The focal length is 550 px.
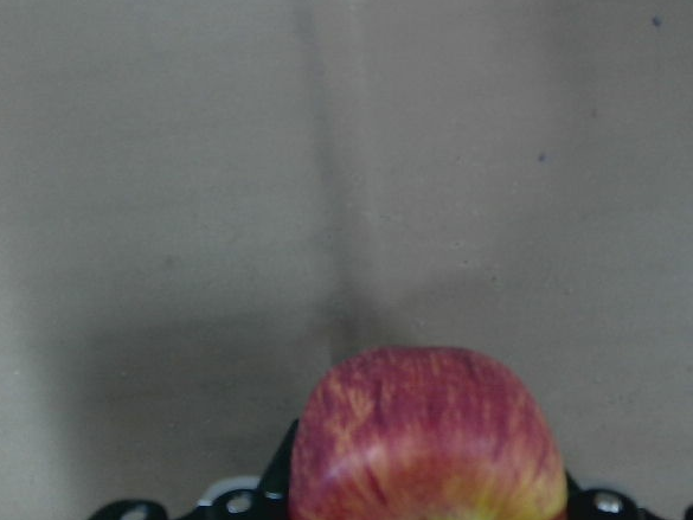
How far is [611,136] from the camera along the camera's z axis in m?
0.147

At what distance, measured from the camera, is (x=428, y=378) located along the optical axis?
110mm

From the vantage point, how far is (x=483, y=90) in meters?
0.145

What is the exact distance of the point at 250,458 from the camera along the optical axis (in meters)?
0.167

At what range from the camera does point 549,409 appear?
0.531 feet

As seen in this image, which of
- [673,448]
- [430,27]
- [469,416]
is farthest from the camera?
[673,448]

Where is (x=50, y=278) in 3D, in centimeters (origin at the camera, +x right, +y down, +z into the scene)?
(-8.4, 0.5, 15.9)

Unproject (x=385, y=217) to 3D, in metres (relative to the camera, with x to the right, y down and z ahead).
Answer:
(0.011, -0.012, 0.152)

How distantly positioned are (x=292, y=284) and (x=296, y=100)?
0.050 m

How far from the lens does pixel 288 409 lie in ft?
0.538

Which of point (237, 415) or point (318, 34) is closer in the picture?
point (318, 34)

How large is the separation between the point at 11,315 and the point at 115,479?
0.191 ft

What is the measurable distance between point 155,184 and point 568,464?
0.479ft

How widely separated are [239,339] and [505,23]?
0.367 ft

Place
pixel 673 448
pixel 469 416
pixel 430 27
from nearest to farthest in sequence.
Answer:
pixel 469 416 < pixel 430 27 < pixel 673 448

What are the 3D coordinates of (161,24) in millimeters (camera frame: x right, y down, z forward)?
(-48, -61, 144)

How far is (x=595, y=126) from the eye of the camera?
14.6cm

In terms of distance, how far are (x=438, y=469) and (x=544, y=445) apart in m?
0.023

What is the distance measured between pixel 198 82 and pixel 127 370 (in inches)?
3.33

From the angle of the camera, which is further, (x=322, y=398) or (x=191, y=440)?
(x=191, y=440)

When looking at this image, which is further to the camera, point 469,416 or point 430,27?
point 430,27

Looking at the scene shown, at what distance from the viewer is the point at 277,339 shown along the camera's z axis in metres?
0.160

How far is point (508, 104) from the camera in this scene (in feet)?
0.478
